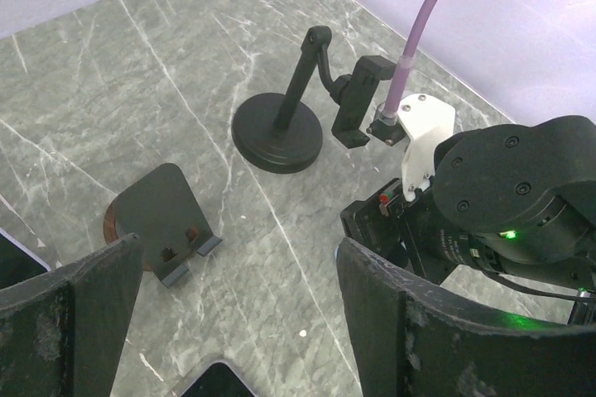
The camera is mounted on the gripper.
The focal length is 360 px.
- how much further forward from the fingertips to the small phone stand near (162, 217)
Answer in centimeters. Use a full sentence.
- The forward offset of the small phone stand near (162, 217) from the gripper's fingertips along the approach axis is 10.3 cm.
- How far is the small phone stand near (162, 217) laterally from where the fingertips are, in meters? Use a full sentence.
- Lining my fingers up with the small phone stand near (162, 217) takes a sideways move of 0.074 m left.
